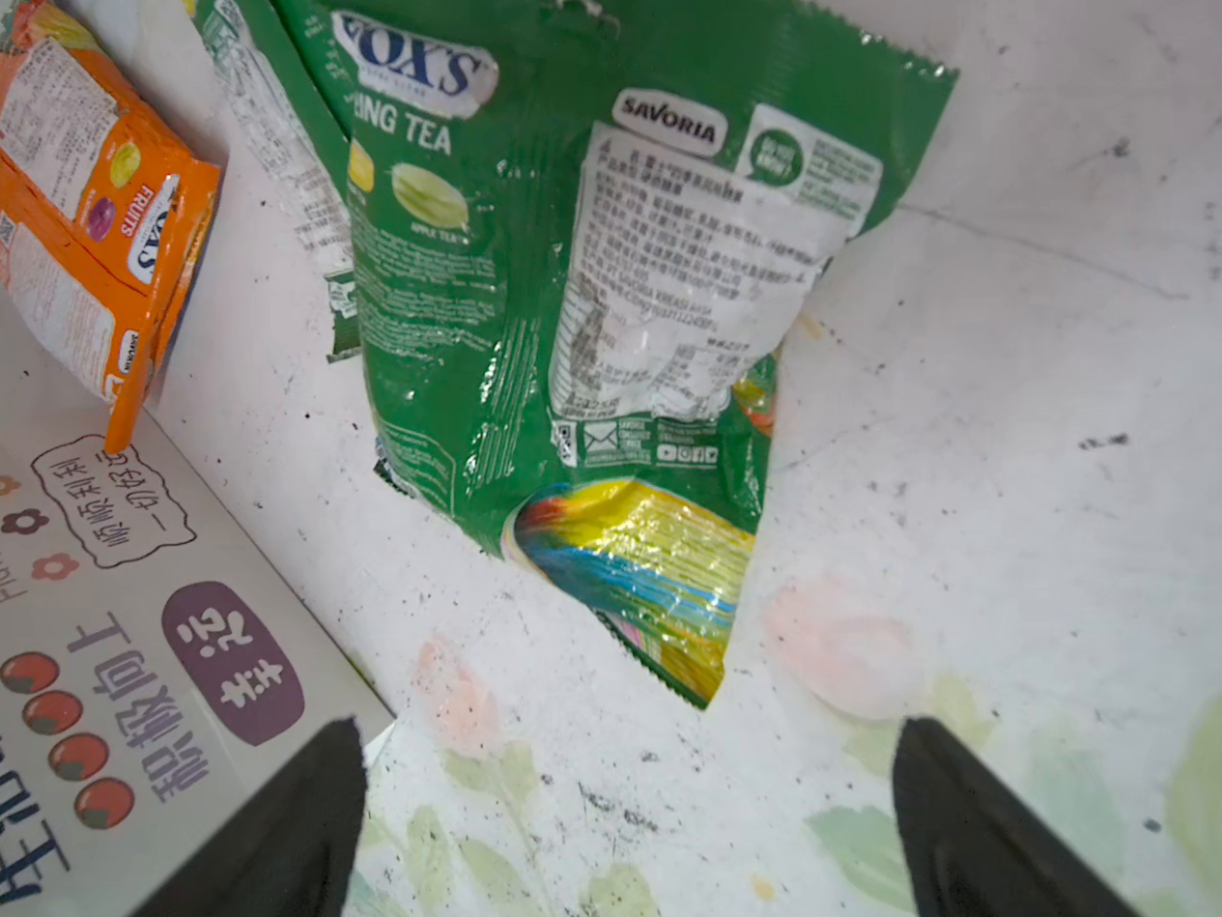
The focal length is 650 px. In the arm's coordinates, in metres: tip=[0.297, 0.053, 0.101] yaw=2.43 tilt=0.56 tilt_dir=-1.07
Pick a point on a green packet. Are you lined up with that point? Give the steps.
Green packet: at (631, 136)
Going straight down, the gripper lands at: (797, 501)
Gap right in the image ≈ -0.027 m
Gap up in the image ≈ 0.084 m
Image right, in the arm's axes = (cos(yaw), sin(yaw)) = (cos(2.43), sin(2.43)) = (-0.757, 0.653)
Image up, in the arm's axes = (-sin(yaw), cos(yaw)) = (-0.653, -0.757)
Move = gap right × image right + gap up × image up = -0.027 × (-0.757, 0.653) + 0.084 × (-0.653, -0.757) = (-0.034, -0.081) m
Goal = tip + move = (0.297, 0.053) + (-0.034, -0.081) = (0.263, -0.028) m
Distance to move = √((-0.034)² + (-0.081)²) = 0.088 m
Lined up (within 0.02 m)? 0.088 ≥ 0.02, so no
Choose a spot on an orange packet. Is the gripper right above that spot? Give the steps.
Orange packet: at (90, 188)
Going straight down, the gripper lands at: (797, 501)
Gap right in the image ≈ -0.276 m
Gap up in the image ≈ 0.074 m
Image right, in the arm's axes = (cos(yaw), sin(yaw)) = (cos(2.43), sin(2.43)) = (-0.757, 0.653)
Image up, in the arm's axes = (-sin(yaw), cos(yaw)) = (-0.653, -0.757)
Move = gap right × image right + gap up × image up = -0.276 × (-0.757, 0.653) + 0.074 × (-0.653, -0.757) = (0.161, -0.236) m
Goal = tip + move = (0.297, 0.053) + (0.161, -0.236) = (0.458, -0.183) m
Distance to move = √(0.161² + (-0.236)²) = 0.286 m
Lined up (within 0.02 m)? 0.286 ≥ 0.02, so no
